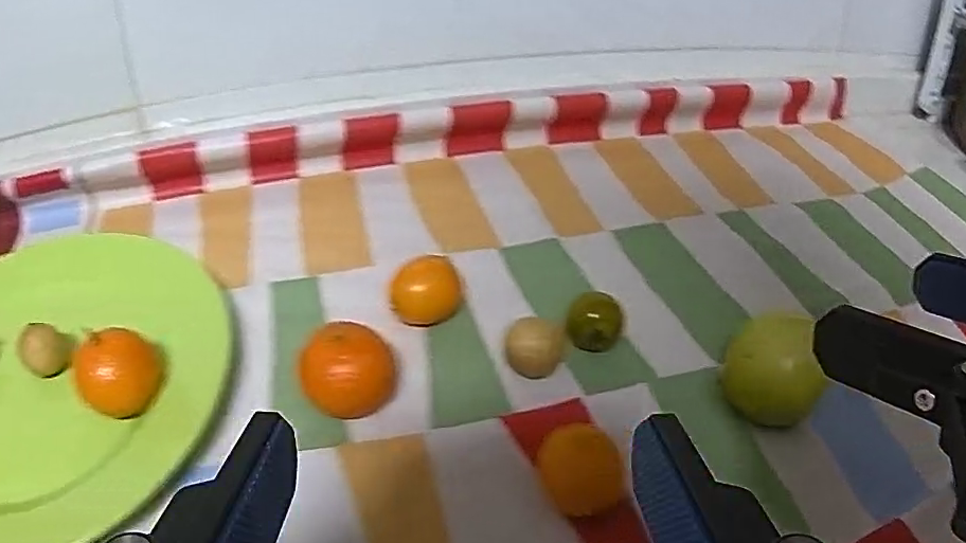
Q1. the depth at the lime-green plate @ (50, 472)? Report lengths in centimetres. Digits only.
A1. 23

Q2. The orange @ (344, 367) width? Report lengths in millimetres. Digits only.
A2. 40

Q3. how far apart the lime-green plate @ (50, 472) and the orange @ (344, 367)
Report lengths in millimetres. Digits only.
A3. 142

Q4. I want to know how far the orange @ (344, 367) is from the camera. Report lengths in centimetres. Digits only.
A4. 26

